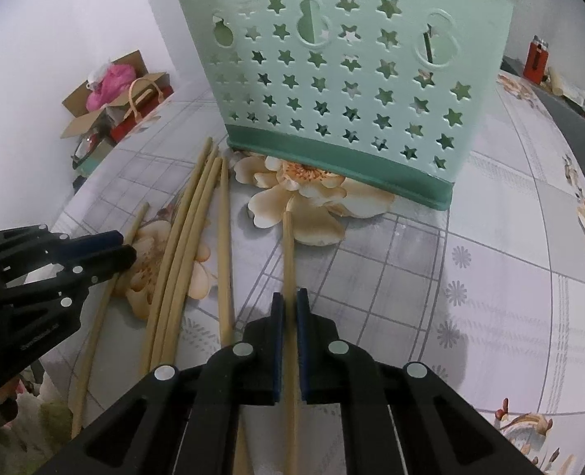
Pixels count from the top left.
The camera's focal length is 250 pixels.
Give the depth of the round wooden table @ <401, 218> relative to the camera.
I don't see a round wooden table.
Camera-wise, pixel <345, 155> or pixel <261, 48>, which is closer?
Pixel <261, 48> is nearer the lens.
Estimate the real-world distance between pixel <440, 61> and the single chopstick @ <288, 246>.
My estimate is 12.8 centimeters.
